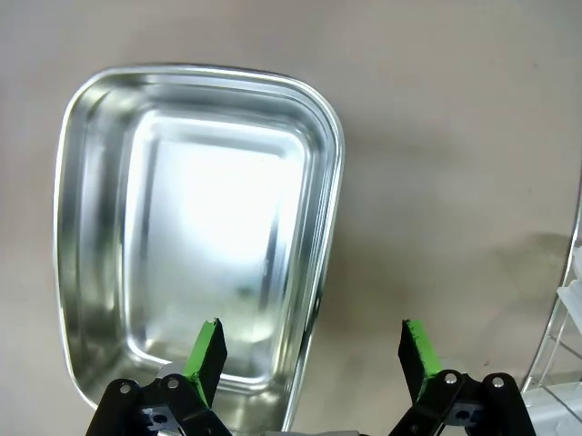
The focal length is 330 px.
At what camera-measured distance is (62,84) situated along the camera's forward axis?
0.171m

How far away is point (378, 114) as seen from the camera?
6.71 inches

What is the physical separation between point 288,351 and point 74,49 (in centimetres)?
24.7

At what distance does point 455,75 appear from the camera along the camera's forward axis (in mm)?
164

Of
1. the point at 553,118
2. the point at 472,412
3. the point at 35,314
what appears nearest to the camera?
the point at 472,412

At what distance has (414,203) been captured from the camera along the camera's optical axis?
17.7 centimetres

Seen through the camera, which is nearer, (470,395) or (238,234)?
(470,395)

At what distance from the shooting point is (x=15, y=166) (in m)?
0.182

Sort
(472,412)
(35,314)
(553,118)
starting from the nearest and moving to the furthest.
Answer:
(472,412) → (553,118) → (35,314)

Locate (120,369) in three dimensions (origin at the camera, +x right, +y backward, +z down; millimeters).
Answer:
(-114, -186, 95)

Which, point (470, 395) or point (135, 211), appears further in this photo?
point (135, 211)

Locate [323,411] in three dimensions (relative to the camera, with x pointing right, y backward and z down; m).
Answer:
(0.022, -0.202, 0.128)

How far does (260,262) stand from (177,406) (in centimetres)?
10.4

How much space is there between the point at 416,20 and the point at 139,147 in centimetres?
18.0

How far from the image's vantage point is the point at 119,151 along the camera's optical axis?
0.174 metres

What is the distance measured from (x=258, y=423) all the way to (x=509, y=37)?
0.987 feet

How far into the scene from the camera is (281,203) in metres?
0.179

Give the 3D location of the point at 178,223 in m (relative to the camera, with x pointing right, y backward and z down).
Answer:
(-0.065, -0.183, -0.001)

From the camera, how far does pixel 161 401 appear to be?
94 mm

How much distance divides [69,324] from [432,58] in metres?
0.258

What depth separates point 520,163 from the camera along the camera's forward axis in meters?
0.170

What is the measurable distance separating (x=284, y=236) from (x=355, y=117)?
0.076 m

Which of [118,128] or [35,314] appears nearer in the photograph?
[118,128]
